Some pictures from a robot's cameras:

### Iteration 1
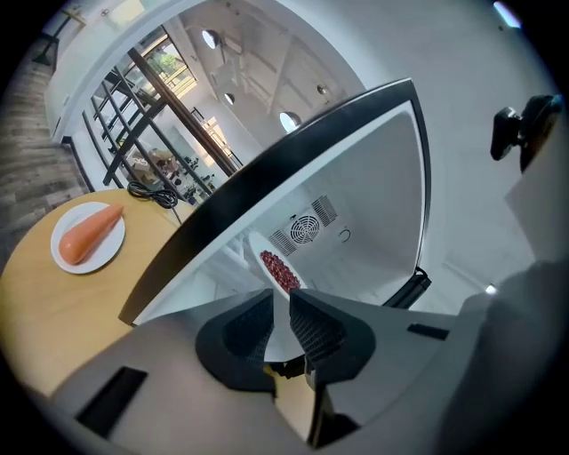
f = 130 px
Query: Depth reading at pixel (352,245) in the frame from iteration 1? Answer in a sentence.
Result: The image puts pixel (352,245) in the frame from iteration 1 at a depth of 402 millimeters.

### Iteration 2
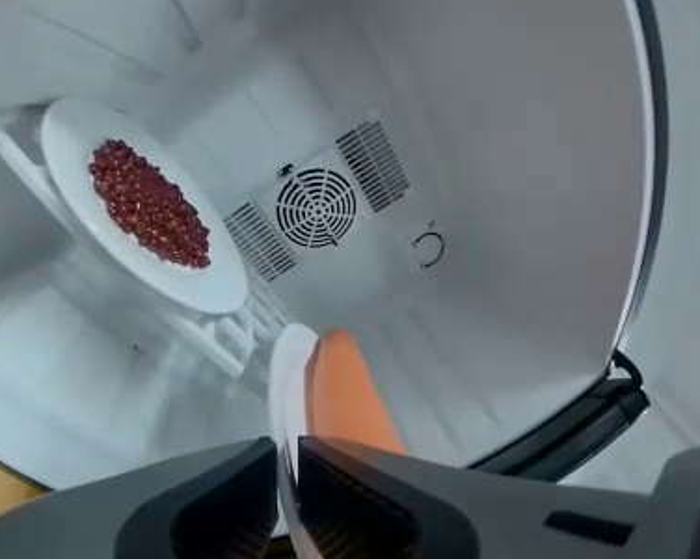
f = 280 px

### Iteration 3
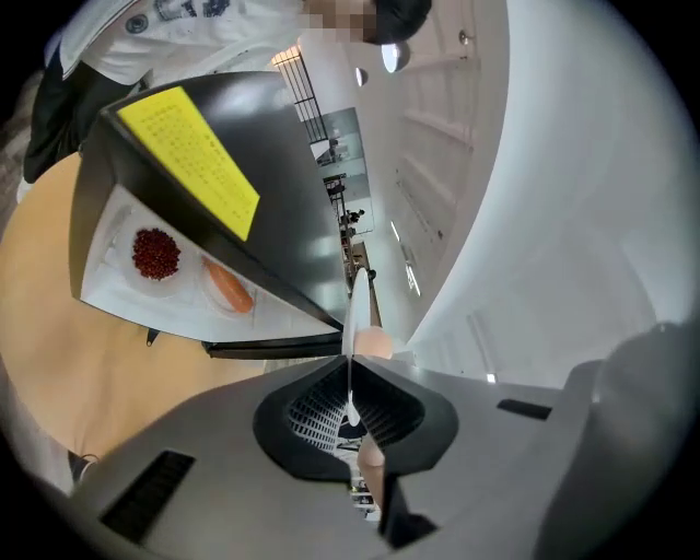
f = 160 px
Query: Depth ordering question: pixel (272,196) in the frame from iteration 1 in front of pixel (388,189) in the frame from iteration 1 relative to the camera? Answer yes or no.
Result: yes
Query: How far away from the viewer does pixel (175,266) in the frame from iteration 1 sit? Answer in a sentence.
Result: The depth of pixel (175,266) in the frame from iteration 1 is 82 millimeters.
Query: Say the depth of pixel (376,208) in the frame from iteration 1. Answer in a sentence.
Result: Relative to the camera, pixel (376,208) in the frame from iteration 1 sits at a depth of 241 millimeters.
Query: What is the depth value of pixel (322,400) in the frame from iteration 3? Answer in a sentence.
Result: As far as I can tell, pixel (322,400) in the frame from iteration 3 is 79 millimeters from the camera.
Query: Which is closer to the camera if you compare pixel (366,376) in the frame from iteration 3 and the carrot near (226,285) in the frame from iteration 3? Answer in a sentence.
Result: Between pixel (366,376) in the frame from iteration 3 and the carrot near (226,285) in the frame from iteration 3, the lens is nearest to pixel (366,376) in the frame from iteration 3.
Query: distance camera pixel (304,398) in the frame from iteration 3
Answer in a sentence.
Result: Relative to the camera, pixel (304,398) in the frame from iteration 3 sits at a depth of 65 millimeters.
